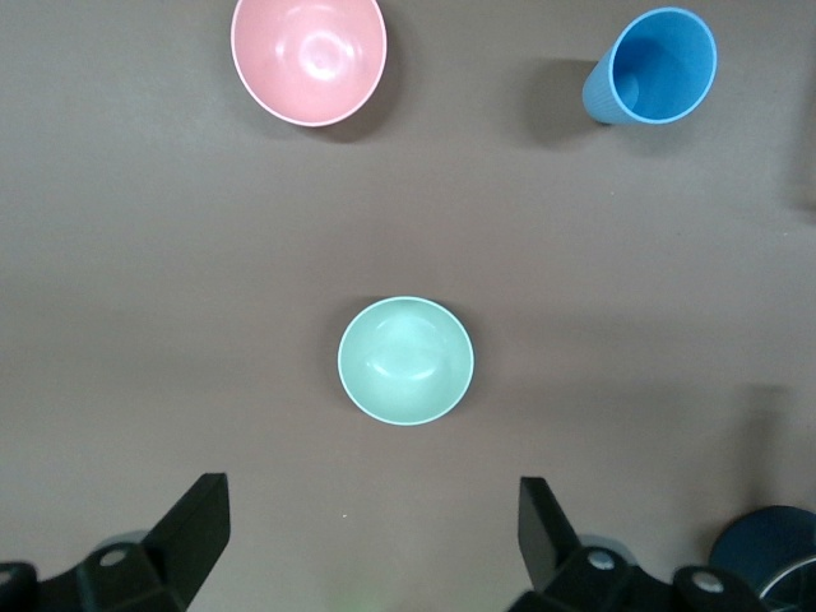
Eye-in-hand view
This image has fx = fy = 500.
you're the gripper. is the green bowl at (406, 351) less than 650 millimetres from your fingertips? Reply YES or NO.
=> YES
